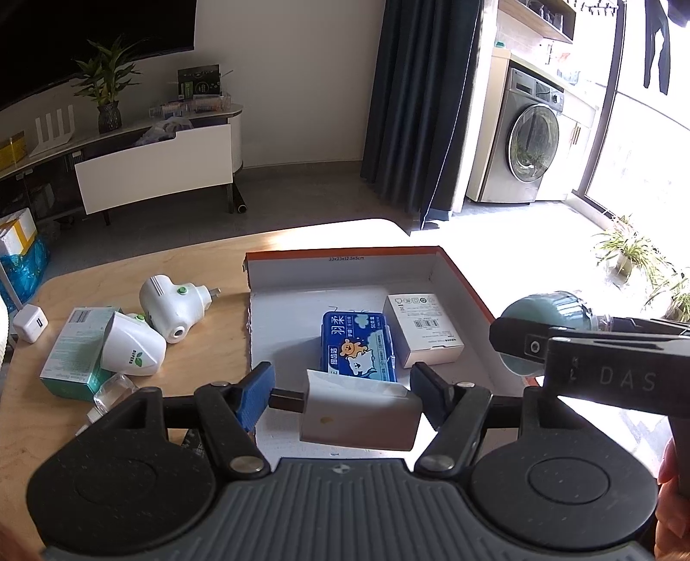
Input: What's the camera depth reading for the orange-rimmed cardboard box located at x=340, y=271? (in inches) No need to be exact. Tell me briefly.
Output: The z-distance from the camera to the orange-rimmed cardboard box located at x=340, y=271 is 14 in.
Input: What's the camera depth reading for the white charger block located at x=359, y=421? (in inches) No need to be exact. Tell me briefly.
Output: The z-distance from the camera to the white charger block located at x=359, y=421 is 5 in.
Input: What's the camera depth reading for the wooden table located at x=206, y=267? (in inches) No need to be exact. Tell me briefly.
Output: The z-distance from the camera to the wooden table located at x=206, y=267 is 15 in.
